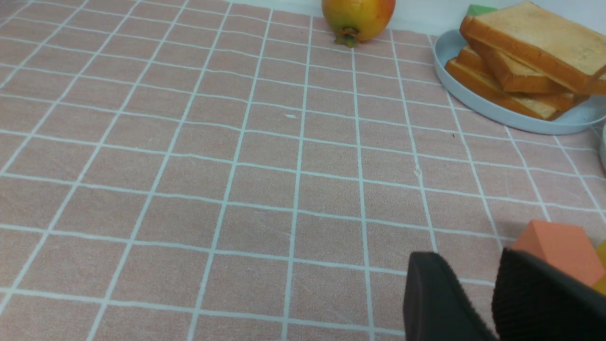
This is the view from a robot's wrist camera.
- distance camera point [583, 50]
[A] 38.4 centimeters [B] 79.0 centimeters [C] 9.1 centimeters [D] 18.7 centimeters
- [A] 38.4 centimeters
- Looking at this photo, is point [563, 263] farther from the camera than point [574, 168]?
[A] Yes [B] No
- [B] No
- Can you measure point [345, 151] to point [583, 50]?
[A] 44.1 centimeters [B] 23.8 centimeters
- [B] 23.8 centimeters
